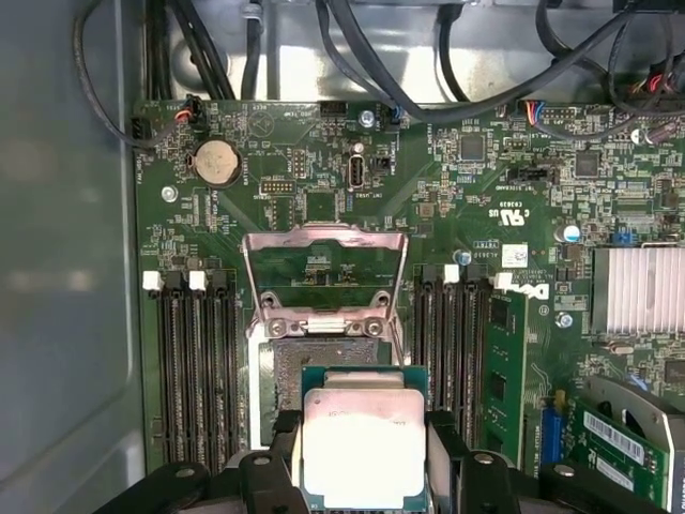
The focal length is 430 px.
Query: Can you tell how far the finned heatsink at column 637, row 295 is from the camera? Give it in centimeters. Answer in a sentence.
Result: The finned heatsink at column 637, row 295 lies at roughly 20.5 centimeters from the camera.
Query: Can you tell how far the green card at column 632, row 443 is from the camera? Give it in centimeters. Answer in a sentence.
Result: The green card at column 632, row 443 lies at roughly 16.0 centimeters from the camera.
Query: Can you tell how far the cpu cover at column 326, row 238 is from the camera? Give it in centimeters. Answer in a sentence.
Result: The cpu cover at column 326, row 238 lies at roughly 20.6 centimeters from the camera.
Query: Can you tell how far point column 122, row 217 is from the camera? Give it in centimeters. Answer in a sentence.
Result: Point column 122, row 217 lies at roughly 19.5 centimeters from the camera.
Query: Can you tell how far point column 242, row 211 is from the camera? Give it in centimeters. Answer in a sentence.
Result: Point column 242, row 211 lies at roughly 20.5 centimeters from the camera.
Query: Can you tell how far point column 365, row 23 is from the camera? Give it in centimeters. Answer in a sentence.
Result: Point column 365, row 23 lies at roughly 21.4 centimeters from the camera.
